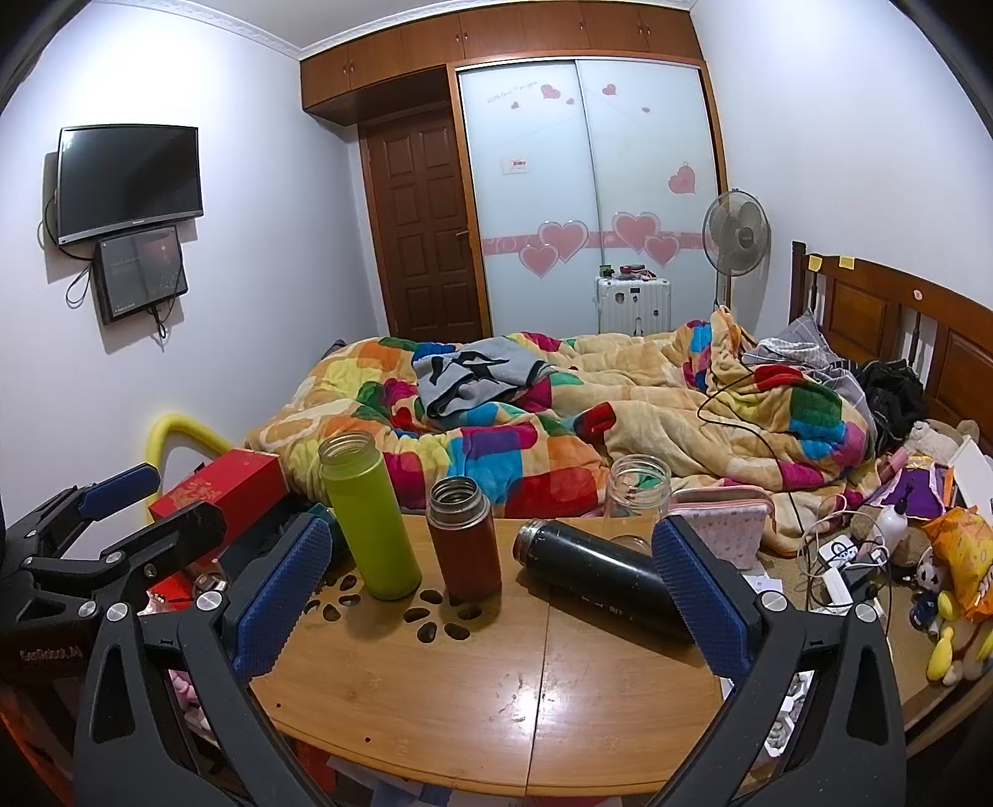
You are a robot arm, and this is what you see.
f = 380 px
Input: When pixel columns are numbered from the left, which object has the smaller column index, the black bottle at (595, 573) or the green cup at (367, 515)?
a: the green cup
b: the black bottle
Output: a: the green cup
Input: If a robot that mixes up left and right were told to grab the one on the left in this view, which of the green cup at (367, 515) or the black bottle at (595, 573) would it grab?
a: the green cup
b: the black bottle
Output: b: the black bottle
